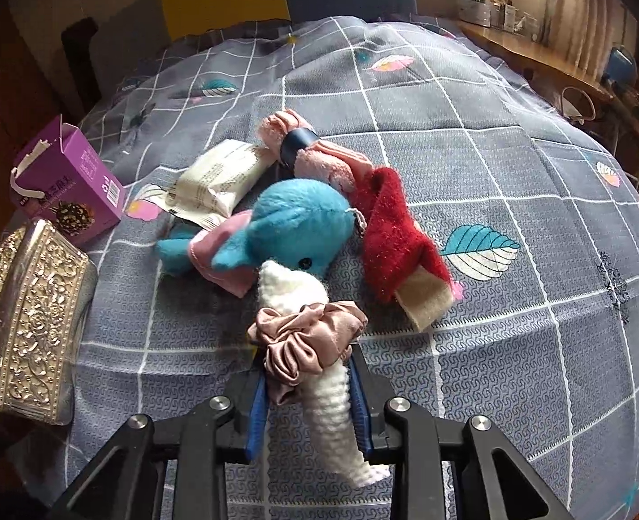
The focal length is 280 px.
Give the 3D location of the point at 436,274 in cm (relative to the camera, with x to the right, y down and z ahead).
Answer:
(6.8, 0.8, 15.0)

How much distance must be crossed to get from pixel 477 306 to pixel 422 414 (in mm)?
128

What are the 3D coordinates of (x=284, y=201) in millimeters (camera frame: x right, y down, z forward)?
(-18, -31, 146)

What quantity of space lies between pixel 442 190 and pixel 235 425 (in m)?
0.233

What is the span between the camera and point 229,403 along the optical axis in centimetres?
7.5

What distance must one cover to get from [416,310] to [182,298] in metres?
0.173

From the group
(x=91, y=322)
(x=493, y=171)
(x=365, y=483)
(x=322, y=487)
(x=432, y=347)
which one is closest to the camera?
(x=365, y=483)

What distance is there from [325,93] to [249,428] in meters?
0.383

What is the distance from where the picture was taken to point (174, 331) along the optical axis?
0.608ft

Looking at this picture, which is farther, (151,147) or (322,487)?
(151,147)

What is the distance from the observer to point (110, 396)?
15.6 centimetres

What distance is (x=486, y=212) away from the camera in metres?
0.206

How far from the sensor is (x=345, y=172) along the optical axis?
0.194 m

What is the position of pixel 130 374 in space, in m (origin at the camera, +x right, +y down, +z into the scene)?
(-0.149, 0.088, 0.166)

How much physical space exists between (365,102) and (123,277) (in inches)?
13.27

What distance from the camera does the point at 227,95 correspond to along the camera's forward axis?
42.6 centimetres

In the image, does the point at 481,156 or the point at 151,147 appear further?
the point at 151,147

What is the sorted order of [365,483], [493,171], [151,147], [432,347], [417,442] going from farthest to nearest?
[151,147]
[493,171]
[432,347]
[365,483]
[417,442]

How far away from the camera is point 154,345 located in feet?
0.592

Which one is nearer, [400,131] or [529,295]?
[529,295]

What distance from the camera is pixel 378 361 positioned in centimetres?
15.8

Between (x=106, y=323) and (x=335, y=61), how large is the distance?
0.445 meters

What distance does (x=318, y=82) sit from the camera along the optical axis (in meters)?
0.332
